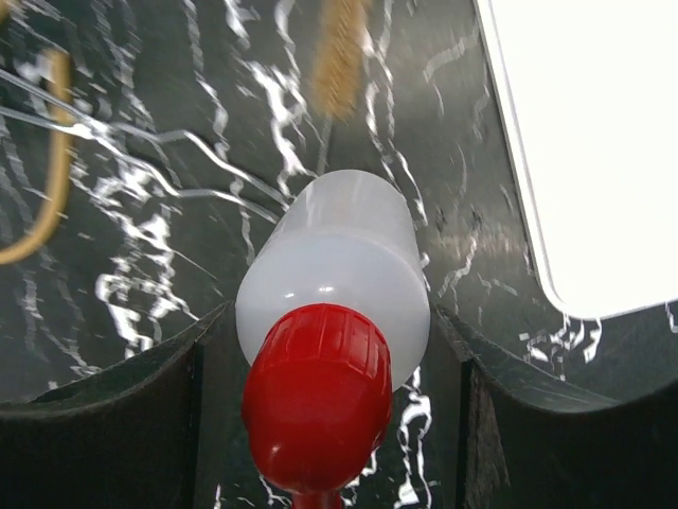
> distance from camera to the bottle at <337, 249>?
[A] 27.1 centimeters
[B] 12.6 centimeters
[B]
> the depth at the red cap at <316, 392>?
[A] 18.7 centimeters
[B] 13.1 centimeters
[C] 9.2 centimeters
[C]
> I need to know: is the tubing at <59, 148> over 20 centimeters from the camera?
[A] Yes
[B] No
[A]
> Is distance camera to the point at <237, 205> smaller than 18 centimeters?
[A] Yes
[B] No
[B]
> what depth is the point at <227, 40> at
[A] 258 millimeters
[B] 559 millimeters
[A]
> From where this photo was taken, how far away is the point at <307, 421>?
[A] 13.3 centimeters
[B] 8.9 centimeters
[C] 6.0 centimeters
[B]
